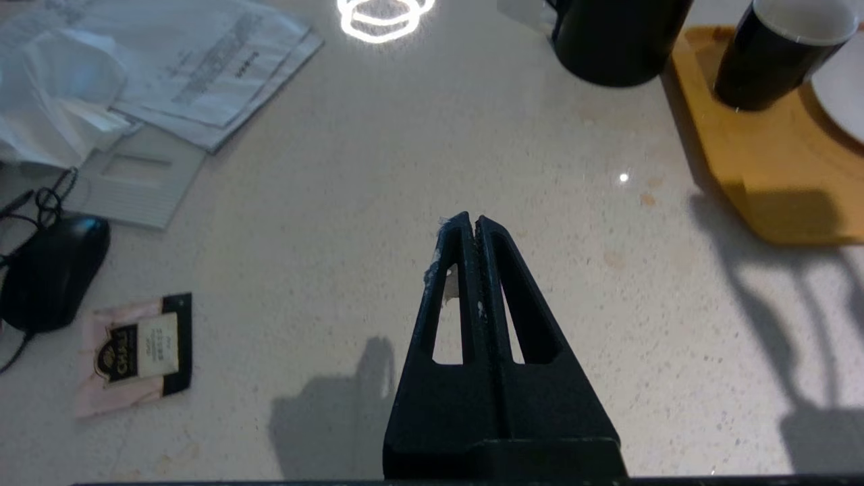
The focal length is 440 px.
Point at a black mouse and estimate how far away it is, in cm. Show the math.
Position in the image: (55, 262)
Edge pixels: (20, 329), (77, 217)
Size in pixels = √((77 − 20)² + (329 − 217)²) = 126 px
Real size ≈ 11.1 cm
Depth = focal length × real size / size in pixels = 440 × 11.1 / 126 = 38.8 cm
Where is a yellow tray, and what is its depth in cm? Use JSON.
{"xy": [784, 159], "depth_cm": 45.0}
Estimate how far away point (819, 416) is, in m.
0.336
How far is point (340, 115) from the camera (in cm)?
50.0
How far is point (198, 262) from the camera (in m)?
0.418
